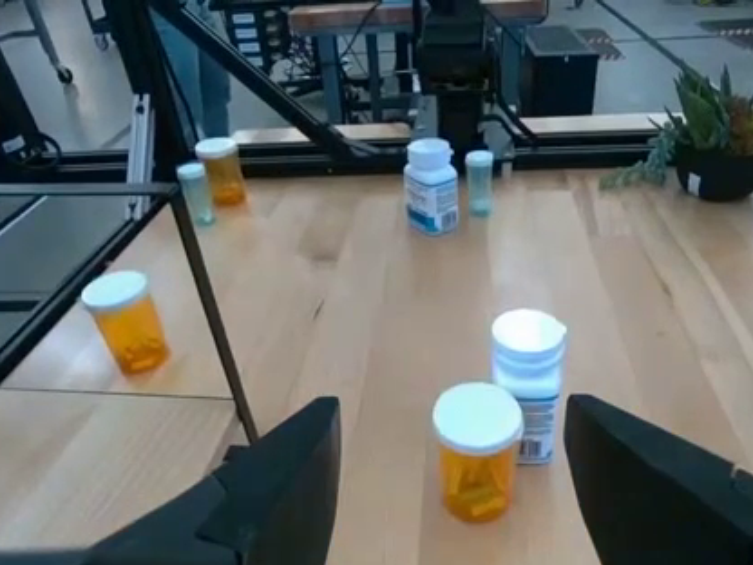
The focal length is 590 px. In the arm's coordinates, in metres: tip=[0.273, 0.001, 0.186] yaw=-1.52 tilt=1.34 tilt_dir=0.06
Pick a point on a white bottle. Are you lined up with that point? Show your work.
White bottle: pixel (529, 379)
Spot straight below the gripper: below the picture
Gap right in the picture: about 0.044 m
Gap up in the picture: about 0.165 m
Picture right, in the arm's axes = (cos(yaw), sin(yaw)) = (cos(-1.52), sin(-1.52)) = (0.051, -0.999)
Picture up, in the arm's axes = (-sin(yaw), cos(yaw)) = (0.999, 0.051)
Move = gap right * picture right + gap up * picture up = 0.044 * (0.051, -0.999) + 0.165 * (0.999, 0.051) = (0.167, -0.036) m
Target = tip + move = (0.273, 0.001) + (0.167, -0.036) = (0.440, -0.035) m
Distance to move = sqrt(0.167^2 + (-0.036)^2) = 0.171 m
Lined up (within 0.02 m)? 0.171 >= 0.02, so no
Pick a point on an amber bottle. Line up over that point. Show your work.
Amber bottle: pixel (478, 450)
Spot straight below the gripper: below the picture
Gap right in the picture: about 0.013 m
Gap up in the picture: about 0.119 m
Picture right, in the arm's axes = (cos(yaw), sin(yaw)) = (cos(-1.52), sin(-1.52)) = (0.051, -0.999)
Picture up, in the arm's axes = (-sin(yaw), cos(yaw)) = (0.999, 0.051)
Move = gap right * picture right + gap up * picture up = 0.013 * (0.051, -0.999) + 0.119 * (0.999, 0.051) = (0.120, -0.007) m
Target = tip + move = (0.273, 0.001) + (0.120, -0.007) = (0.393, -0.006) m
Distance to move = sqrt(0.120^2 + (-0.007)^2) = 0.120 m
Lined up before the move (within 0.02 m)? 0.120 >= 0.02, so no
